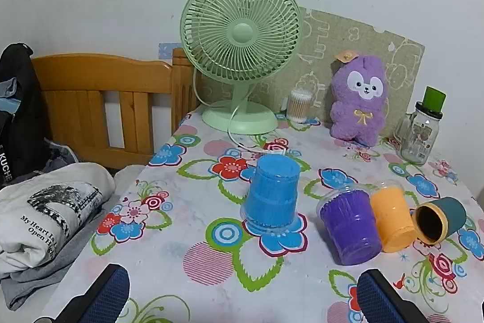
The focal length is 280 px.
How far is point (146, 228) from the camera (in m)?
0.327
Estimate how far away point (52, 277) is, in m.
0.375
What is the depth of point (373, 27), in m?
0.538
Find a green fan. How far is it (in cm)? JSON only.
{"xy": [242, 22], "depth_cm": 40.4}
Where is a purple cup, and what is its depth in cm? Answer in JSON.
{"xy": [348, 218], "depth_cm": 30.3}
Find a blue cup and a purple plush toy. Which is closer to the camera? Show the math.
Blue cup: at (269, 206), depth ≈ 32.8 cm
Purple plush toy: at (358, 85), depth ≈ 56.0 cm
Compare the depths: 32.8 < 56.0
Closer: blue cup
